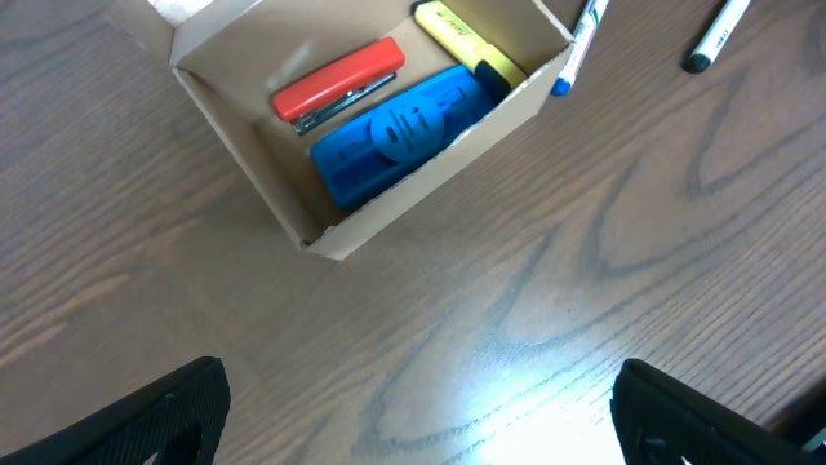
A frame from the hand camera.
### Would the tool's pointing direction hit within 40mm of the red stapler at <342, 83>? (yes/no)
no

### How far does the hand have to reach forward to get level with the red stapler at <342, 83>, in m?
0.249m

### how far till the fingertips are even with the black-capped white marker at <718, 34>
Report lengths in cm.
27.7cm

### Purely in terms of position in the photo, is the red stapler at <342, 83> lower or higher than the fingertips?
higher

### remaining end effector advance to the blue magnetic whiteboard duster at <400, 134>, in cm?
23.1cm

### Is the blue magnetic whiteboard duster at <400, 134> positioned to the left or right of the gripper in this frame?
left

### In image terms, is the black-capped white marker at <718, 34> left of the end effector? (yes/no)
no

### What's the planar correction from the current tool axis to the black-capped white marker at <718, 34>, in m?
0.228m right and 0.070m up

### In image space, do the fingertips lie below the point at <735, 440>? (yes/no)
no

